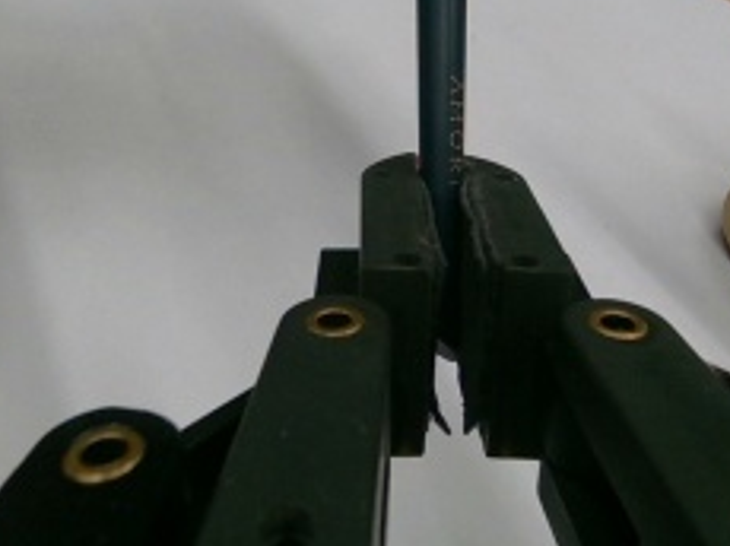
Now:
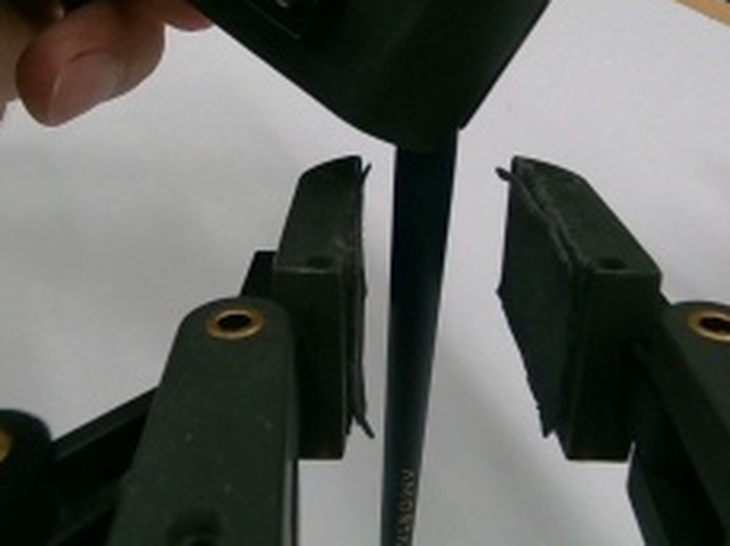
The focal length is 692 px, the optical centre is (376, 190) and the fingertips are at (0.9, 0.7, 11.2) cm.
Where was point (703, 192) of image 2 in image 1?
[656, 137]
